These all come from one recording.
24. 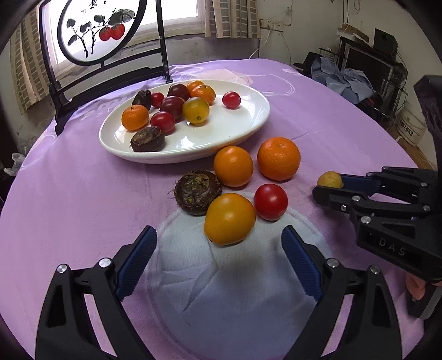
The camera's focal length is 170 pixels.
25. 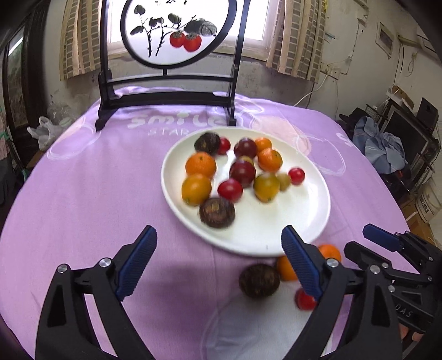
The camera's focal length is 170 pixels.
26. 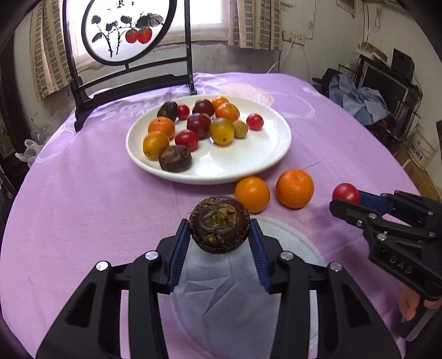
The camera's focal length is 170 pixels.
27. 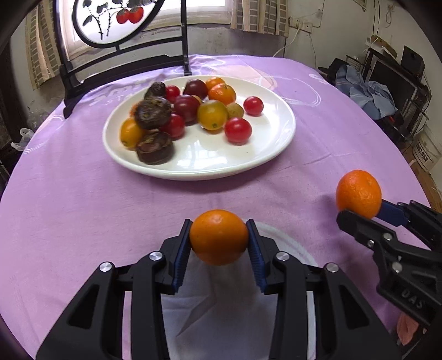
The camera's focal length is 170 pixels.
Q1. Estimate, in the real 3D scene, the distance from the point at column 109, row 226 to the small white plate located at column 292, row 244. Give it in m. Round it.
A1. 0.17

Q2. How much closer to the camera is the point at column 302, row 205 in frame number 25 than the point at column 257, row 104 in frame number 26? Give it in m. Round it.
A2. 0.07

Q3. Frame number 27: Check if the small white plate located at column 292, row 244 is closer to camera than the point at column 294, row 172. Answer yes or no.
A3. Yes.

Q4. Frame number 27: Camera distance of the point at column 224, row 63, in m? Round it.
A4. 0.39

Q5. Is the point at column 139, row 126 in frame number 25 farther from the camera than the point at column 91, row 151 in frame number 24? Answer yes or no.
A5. Yes.

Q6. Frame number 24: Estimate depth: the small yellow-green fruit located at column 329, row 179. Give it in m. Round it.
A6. 0.13

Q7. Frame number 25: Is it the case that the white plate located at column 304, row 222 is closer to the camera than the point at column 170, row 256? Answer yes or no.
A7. No.

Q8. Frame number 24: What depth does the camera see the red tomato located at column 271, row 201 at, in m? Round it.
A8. 0.13

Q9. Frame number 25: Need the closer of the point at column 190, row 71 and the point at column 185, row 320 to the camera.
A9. point at column 185, row 320

